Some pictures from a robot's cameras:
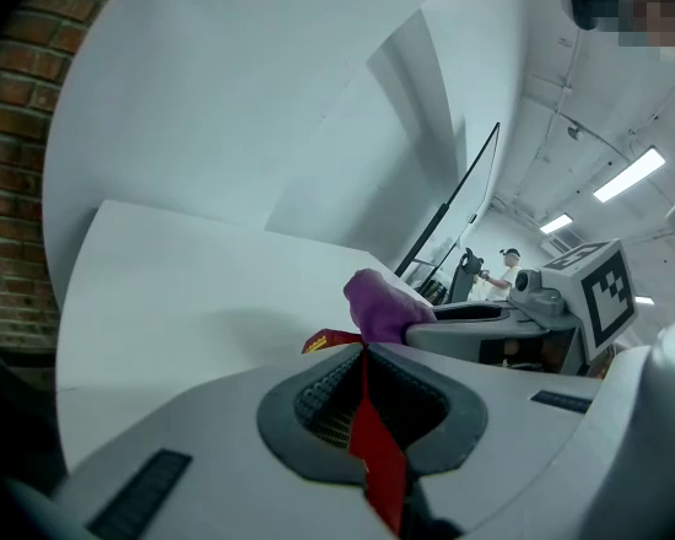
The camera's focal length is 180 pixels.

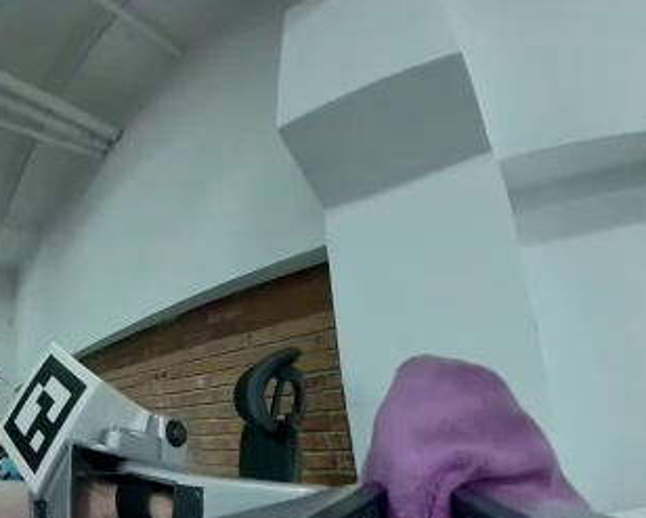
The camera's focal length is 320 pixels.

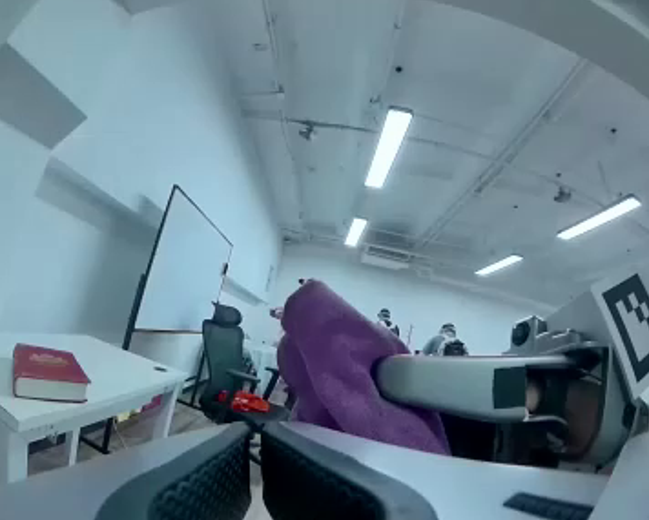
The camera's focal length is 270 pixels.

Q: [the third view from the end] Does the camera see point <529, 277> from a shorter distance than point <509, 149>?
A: Yes.
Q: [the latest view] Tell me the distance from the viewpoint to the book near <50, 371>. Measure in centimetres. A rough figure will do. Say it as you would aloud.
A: Thirty-eight centimetres.
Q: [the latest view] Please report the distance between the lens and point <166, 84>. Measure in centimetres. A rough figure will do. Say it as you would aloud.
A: One hundred thirty-four centimetres.
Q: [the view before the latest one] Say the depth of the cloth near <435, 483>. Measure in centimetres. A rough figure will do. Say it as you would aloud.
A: Eight centimetres.
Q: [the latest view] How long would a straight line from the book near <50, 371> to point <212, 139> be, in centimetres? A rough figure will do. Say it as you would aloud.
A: Two hundred fourteen centimetres.
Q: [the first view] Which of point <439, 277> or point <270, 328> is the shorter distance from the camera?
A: Point <270, 328>.
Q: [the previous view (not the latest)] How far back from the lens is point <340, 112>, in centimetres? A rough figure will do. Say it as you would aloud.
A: Sixty-four centimetres.
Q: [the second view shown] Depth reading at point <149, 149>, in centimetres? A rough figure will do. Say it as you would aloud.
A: One hundred sixty-two centimetres.
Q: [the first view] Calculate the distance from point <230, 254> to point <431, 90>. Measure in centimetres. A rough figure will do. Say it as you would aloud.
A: Eighty-six centimetres.
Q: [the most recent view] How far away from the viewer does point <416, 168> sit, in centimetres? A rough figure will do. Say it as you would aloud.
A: Three hundred sixty centimetres.
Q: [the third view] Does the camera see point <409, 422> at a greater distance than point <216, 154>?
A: No.
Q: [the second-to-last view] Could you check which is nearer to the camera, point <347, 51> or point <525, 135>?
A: Point <525, 135>.
